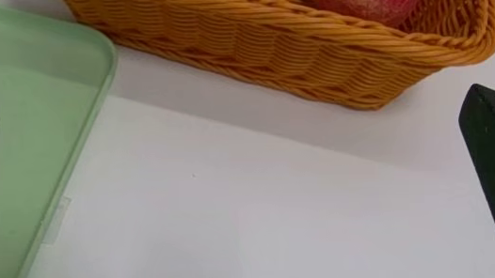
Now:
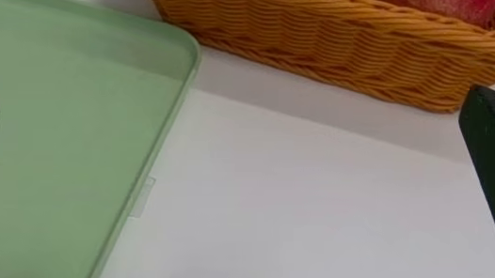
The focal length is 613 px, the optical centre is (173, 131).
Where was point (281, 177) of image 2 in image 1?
[203, 189]
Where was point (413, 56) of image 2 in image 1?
[334, 58]
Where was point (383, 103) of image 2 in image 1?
[307, 102]
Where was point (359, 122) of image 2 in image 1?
[283, 124]
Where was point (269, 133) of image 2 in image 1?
[190, 142]
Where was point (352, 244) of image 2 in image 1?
[275, 259]
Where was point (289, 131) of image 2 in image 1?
[211, 137]
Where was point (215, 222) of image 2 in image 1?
[133, 244]
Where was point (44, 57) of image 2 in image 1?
out of view
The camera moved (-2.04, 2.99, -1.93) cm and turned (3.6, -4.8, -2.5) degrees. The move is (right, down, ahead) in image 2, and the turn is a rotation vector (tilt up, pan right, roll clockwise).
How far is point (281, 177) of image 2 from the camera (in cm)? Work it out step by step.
In image 1: (203, 189)
Lens distortion: small
Corrected for the turn = (203, 189) rotated by (-3.6, 4.8, 2.5) degrees = (252, 231)
Parallax in y = 231 - 177 = 54 px
Pixels from centre = 231 - 131 = 100 px
Depth = (focal length * move down - pixels from centre * move ahead) / parallax = (613 * 2.99 - 100 * (-1.93)) / 54 = (1832.87 - (-193)) / 54 = 2025.87 / 54 = 37.5 cm
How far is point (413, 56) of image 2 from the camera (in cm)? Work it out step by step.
In image 1: (334, 58)
Lens distortion: small
Corrected for the turn = (334, 58) rotated by (-3.6, 4.8, 2.5) degrees = (392, 104)
Parallax in y = 104 - 56 = 48 px
Pixels from centre = 104 - 131 = -27 px
Depth = (focal length * move down - pixels from centre * move ahead) / parallax = (613 * 2.99 - (-27) * (-1.93)) / 48 = (1832.87 - 52.11) / 48 = 1780.76 / 48 = 37.1 cm
